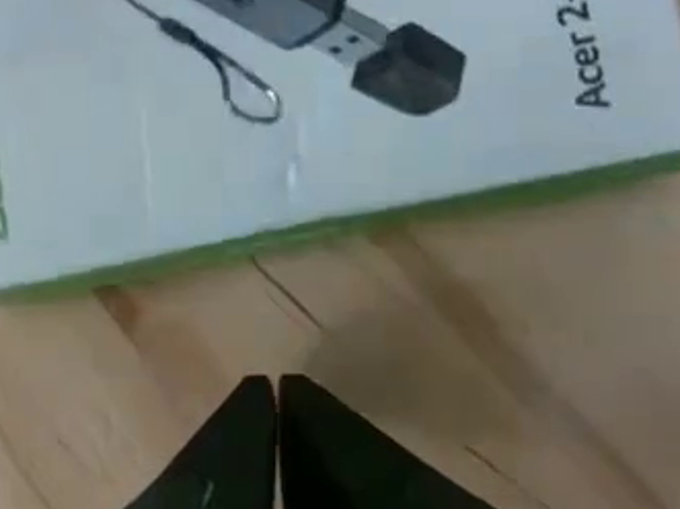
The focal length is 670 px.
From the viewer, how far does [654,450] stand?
0.107m

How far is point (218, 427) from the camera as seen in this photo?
8.0cm

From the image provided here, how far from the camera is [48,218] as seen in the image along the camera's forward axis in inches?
3.90

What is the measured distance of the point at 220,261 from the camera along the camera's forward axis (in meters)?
0.112

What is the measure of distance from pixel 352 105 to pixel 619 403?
0.199ft

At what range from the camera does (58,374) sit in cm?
11.4

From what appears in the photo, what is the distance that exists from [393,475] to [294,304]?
46 mm

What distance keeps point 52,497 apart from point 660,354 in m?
0.104

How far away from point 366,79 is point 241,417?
5.2 cm

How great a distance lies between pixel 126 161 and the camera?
0.100 m

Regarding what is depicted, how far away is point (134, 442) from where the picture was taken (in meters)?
0.112

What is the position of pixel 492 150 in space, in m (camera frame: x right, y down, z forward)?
(0.021, -0.014, 0.099)

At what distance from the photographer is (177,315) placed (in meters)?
0.114

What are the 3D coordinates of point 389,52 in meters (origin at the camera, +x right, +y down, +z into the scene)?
(0.007, -0.029, 0.100)

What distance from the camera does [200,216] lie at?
0.099 meters

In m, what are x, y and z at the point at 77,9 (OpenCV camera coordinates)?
(-0.042, -0.039, 0.102)

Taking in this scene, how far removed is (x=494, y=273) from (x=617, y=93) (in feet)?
0.101

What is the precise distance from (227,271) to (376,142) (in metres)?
0.034
